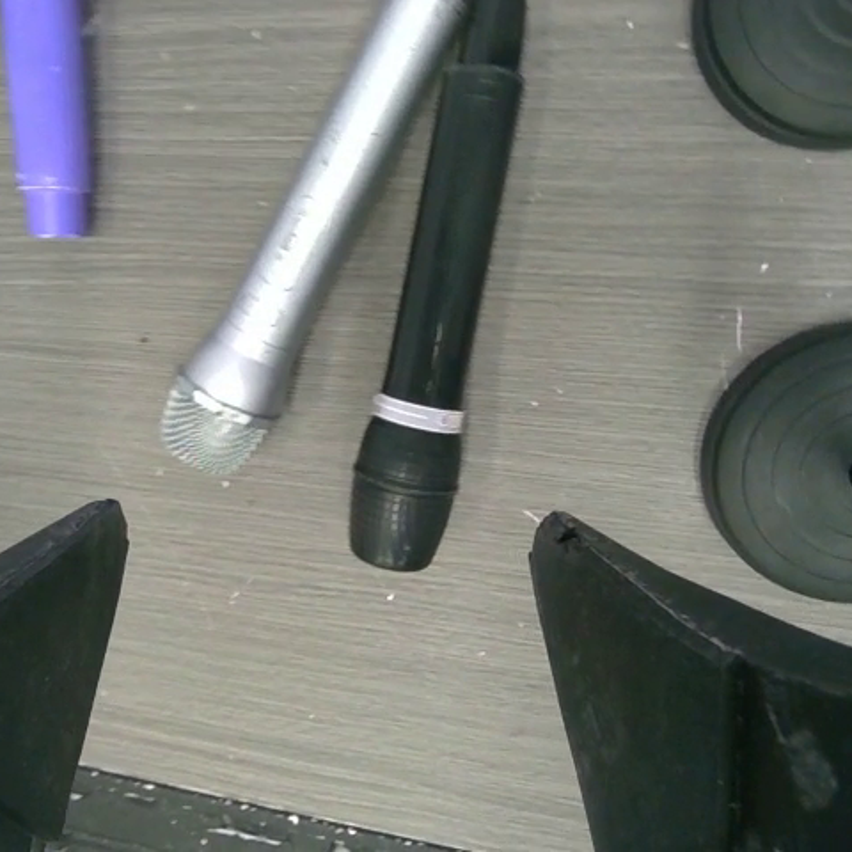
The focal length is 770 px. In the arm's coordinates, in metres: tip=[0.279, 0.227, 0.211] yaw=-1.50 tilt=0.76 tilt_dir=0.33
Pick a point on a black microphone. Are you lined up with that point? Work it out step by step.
Black microphone: pixel (403, 489)
Going straight down, the gripper lands at: (428, 424)
Offset right in the image ≈ -0.010 m
Offset up in the image ≈ -0.025 m
Image right, in the arm's axes = (cos(yaw), sin(yaw)) = (cos(-1.50), sin(-1.50)) = (0.071, -0.997)
Image up, in the arm's axes = (-sin(yaw), cos(yaw)) = (0.997, 0.071)
Move = offset right × image right + offset up × image up = -0.010 × (0.071, -0.997) + (-0.025) × (0.997, 0.071) = (-0.026, 0.008) m
New position = tip + move = (0.279, 0.227) + (-0.026, 0.008) = (0.253, 0.235) m
Distance to move = √((-0.026)² + 0.008²) = 0.027 m
Lined up (within 0.02 m)? 0.027 ≥ 0.02, so no
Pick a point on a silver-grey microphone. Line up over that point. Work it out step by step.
Silver-grey microphone: pixel (226, 400)
Going straight down, the gripper lands at: (428, 424)
Offset right in the image ≈ -0.083 m
Offset up in the image ≈ 0.009 m
Image right, in the arm's axes = (cos(yaw), sin(yaw)) = (cos(-1.50), sin(-1.50)) = (0.071, -0.997)
Image up, in the arm's axes = (-sin(yaw), cos(yaw)) = (0.997, 0.071)
Move = offset right × image right + offset up × image up = -0.083 × (0.071, -0.997) + 0.009 × (0.997, 0.071) = (0.003, 0.083) m
New position = tip + move = (0.279, 0.227) + (0.003, 0.083) = (0.282, 0.310) m
Distance to move = √(0.003² + 0.083²) = 0.083 m
Lined up before moving (within 0.02 m)? 0.083 ≥ 0.02, so no
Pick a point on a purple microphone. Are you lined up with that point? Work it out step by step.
Purple microphone: pixel (43, 61)
Going straight down, the gripper lands at: (428, 424)
Offset right in the image ≈ -0.165 m
Offset up in the image ≈ 0.150 m
Image right, in the arm's axes = (cos(yaw), sin(yaw)) = (cos(-1.50), sin(-1.50)) = (0.071, -0.997)
Image up, in the arm's axes = (-sin(yaw), cos(yaw)) = (0.997, 0.071)
Move = offset right × image right + offset up × image up = -0.165 × (0.071, -0.997) + 0.150 × (0.997, 0.071) = (0.138, 0.175) m
New position = tip + move = (0.279, 0.227) + (0.138, 0.175) = (0.417, 0.402) m
Distance to move = √(0.138² + 0.175²) = 0.223 m
Lined up (within 0.02 m)? 0.223 ≥ 0.02, so no
